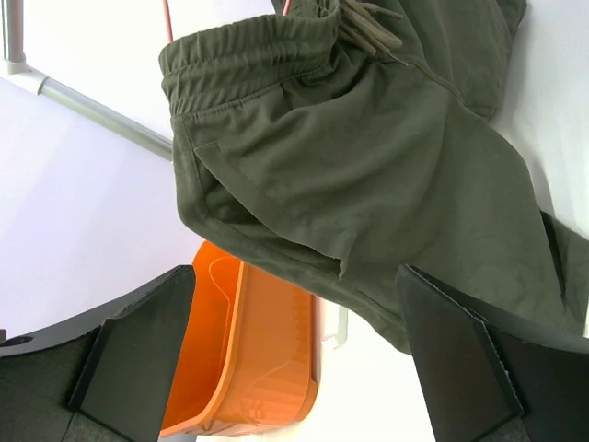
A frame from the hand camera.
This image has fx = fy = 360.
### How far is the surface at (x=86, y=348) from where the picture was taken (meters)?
0.074 meters

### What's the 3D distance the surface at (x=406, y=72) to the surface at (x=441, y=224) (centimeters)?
14.5 centimeters

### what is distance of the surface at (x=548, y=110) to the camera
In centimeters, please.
41.5 centimeters

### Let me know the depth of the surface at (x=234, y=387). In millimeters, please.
463 millimeters

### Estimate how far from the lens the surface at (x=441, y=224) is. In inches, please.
13.0 inches

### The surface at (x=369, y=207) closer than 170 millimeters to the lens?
no

